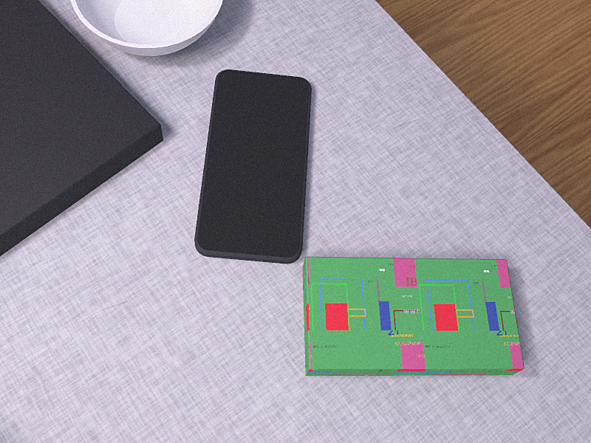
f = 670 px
1. What is the Euclidean distance between the phone at (255, 168) and the surface at (474, 36) (millimetres)? Answer in JSON.
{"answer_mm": 1212}
2. I'd like to know how much farther the surface at (96, 19) is than the box at (409, 317) from where the camera is. I need it in millimetres. Answer in JSON.
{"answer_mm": 75}
3. Check which of the surface at (474, 36) and the phone at (255, 168) is farther from the camera. Answer in JSON.
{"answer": "surface at (474, 36)"}
4. How long would a straight line from the surface at (354, 265) to the box at (409, 317) be (millimetres)? Answer in JSON.
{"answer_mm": 46}
5. Depth to the surface at (354, 265), please. I need it in millimetres. Answer in JSON.
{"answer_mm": 416}
6. Kindly provide the distance between the surface at (240, 309) and the surface at (96, 19). I need it in millimetres. Answer in JSON.
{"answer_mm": 236}
7. Camera-to-surface at (88, 122) range (millimetres)? Answer in JSON.
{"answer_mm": 438}
8. What depth would a depth sensor at the camera report for the surface at (316, 297) (millimetres)? Answer in JSON.
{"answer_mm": 405}
